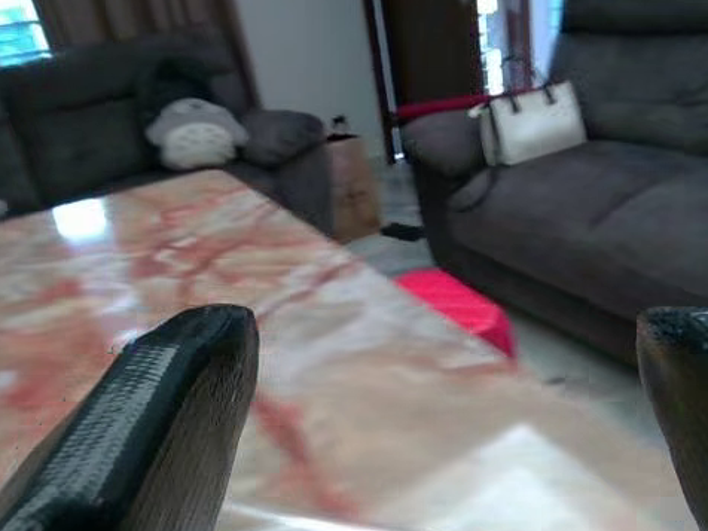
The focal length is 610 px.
> Depth estimate for the point at 146,375, please.
~2.8 in
> What's the range from the camera to the point at 281,378?
~15.2 in
> Tell me whether the point at 356,280 is closer to the camera than the point at 455,359.
No
> Is the point at 333,261 more in the foreground than the point at 243,228?
Yes
> Checking: how far is the point at 243,228 from the point at 314,238?
~4.3 in
> Estimate depth: the point at 314,238.
~23.7 in
